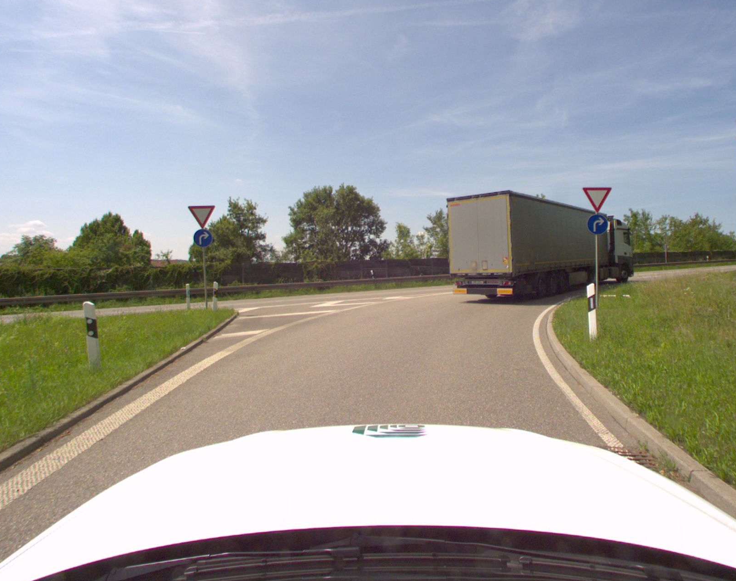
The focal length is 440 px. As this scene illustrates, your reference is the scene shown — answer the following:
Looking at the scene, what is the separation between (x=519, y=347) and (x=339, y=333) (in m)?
3.80

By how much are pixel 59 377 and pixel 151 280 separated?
67.5 feet

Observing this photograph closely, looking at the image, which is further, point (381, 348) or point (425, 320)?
point (425, 320)

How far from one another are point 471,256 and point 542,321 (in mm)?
5508

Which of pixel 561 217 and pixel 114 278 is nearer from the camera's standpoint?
pixel 561 217

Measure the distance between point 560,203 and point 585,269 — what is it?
5.79 m

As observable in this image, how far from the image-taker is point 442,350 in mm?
7606

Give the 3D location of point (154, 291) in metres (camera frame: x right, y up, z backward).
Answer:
(-11.14, -0.02, -23.71)

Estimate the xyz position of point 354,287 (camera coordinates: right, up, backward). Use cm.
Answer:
(-84, 27, -2975)

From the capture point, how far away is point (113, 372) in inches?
223

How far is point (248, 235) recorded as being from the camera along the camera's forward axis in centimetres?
3982

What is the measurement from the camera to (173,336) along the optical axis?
8699 millimetres

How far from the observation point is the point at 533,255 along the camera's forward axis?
16480 mm

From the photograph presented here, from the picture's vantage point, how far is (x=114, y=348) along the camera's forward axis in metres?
7.23

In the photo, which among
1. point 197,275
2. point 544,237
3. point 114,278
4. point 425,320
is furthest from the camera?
point 197,275

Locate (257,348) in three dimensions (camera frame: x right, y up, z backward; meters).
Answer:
(-1.99, -1.01, -8.23)

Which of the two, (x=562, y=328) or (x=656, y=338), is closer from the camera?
(x=656, y=338)

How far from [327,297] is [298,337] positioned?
1403 centimetres

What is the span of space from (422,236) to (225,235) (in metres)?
17.2

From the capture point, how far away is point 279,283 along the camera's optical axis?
92.0 feet

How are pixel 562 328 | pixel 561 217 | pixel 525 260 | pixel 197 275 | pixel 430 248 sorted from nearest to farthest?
pixel 562 328 < pixel 525 260 < pixel 561 217 < pixel 197 275 < pixel 430 248

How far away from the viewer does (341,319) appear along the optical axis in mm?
12405

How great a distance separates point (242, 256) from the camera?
129 ft
